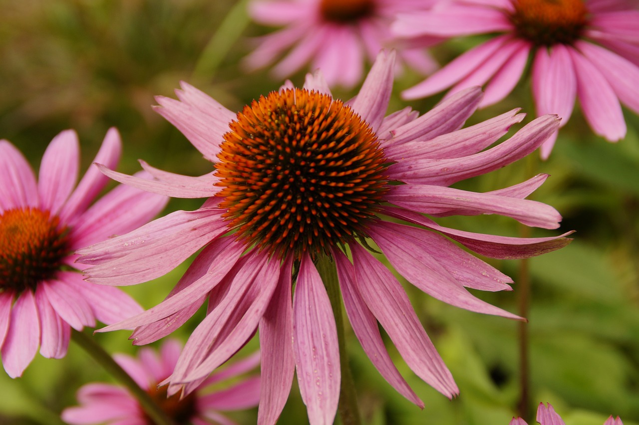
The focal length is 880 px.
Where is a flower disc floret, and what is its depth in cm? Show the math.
Position in the image: (300, 173)
Edges: (217, 169), (386, 176)
Size in pixels = sqrt((386 - 217)^2 + (176 - 169)^2) = 169 px
Physical size ≈ 3.4 cm
Distance = focal length * physical size / size in pixels = 880 * 3.4 / 169 = 17.7 cm
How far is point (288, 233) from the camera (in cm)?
17.5
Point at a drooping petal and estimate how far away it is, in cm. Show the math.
Position in the image: (315, 345)
Edges: (307, 253), (323, 423)
Size in pixels = sqrt((323 - 307)^2 + (423 - 253)^2) = 171 px
Physical size ≈ 3.0 cm
Distance = focal length * physical size / size in pixels = 880 * 3.0 / 171 = 15.4 cm
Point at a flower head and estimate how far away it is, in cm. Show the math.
Position in the image: (323, 216)
Edges: (89, 278), (545, 178)
Size in pixels = sqrt((545 - 89)^2 + (278 - 178)^2) = 467 px
Physical size ≈ 9.1 cm
Distance = focal length * physical size / size in pixels = 880 * 9.1 / 467 = 17.1 cm
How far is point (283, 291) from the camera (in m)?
0.167
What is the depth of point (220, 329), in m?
0.160
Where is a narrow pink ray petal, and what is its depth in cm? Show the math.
Position in the image: (488, 240)
Edges: (383, 212), (565, 246)
Size in pixels = sqrt((565 - 383)^2 + (246 - 212)^2) = 185 px
Physical size ≈ 3.4 cm
Distance = focal length * physical size / size in pixels = 880 * 3.4 / 185 = 16.2 cm
